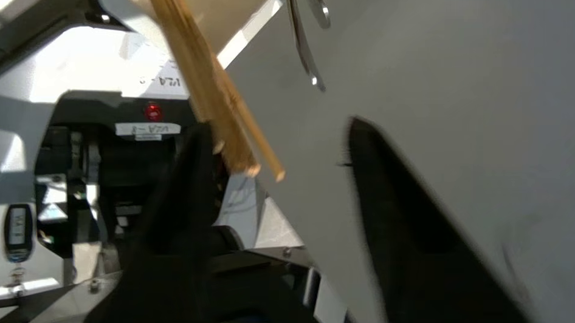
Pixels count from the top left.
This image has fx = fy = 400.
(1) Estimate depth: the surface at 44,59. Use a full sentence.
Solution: The estimated depth of the surface at 44,59 from the camera is 47.8 centimetres.
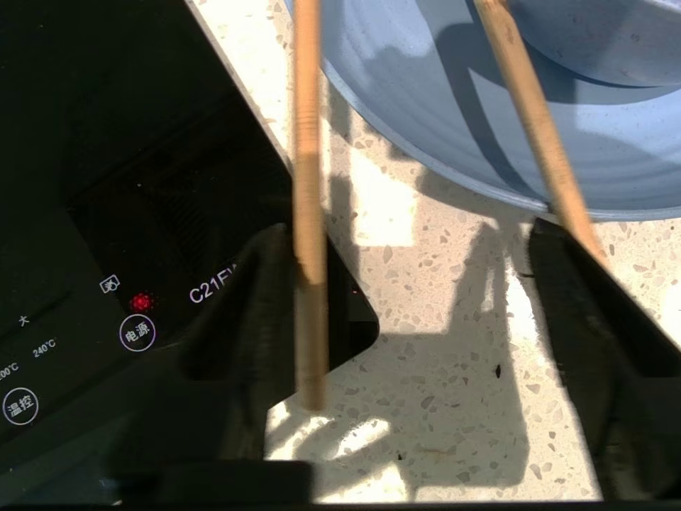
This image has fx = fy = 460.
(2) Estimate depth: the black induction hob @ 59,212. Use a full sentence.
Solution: The estimated depth of the black induction hob @ 59,212 from the camera is 16.5 centimetres.
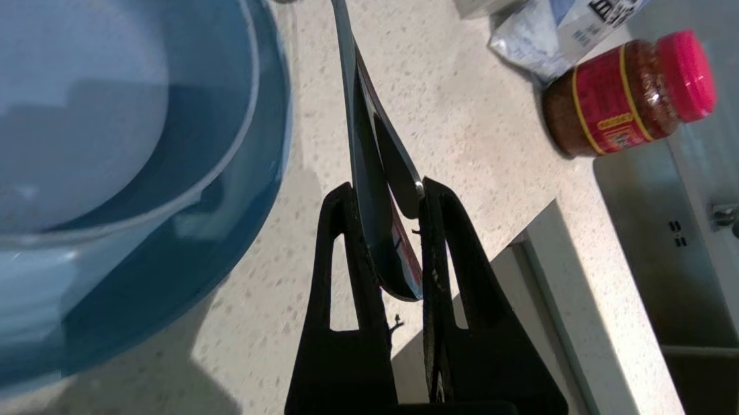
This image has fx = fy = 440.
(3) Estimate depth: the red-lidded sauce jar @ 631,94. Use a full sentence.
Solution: The estimated depth of the red-lidded sauce jar @ 631,94 from the camera is 33.0 centimetres.
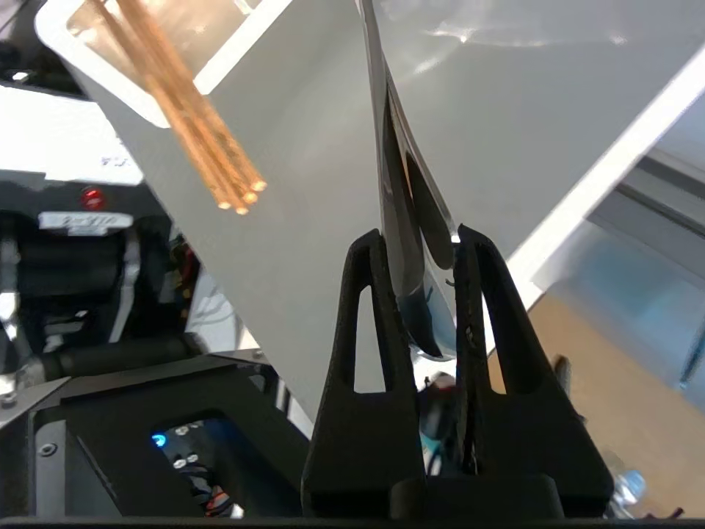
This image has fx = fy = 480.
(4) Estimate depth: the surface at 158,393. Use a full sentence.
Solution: The estimated depth of the surface at 158,393 from the camera is 43.4 centimetres.
